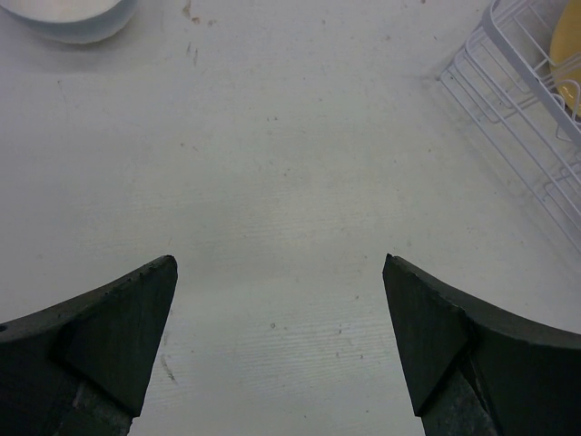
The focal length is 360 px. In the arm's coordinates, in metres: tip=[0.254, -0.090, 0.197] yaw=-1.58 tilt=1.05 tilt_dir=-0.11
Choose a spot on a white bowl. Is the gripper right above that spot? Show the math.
White bowl: at (73, 22)
Where the gripper would land: (249, 286)
Offset right in the picture ≈ -0.147 m
Offset up in the picture ≈ 0.200 m
Picture right, in the arm's axes = (cos(yaw), sin(yaw)) = (cos(-1.58), sin(-1.58)) = (-0.009, -1.000)
Picture up, in the arm's axes = (-sin(yaw), cos(yaw)) = (1.000, -0.009)
Move = offset right × picture right + offset up × picture up = -0.147 × (-0.009, -1.000) + 0.200 × (1.000, -0.009) = (0.201, 0.145) m
New position = tip + move = (0.254, -0.090) + (0.201, 0.145) = (0.455, 0.055) m
Distance to move = √(0.201² + 0.145²) = 0.248 m
Lined up (within 0.02 m)? 0.248 ≥ 0.02, so no
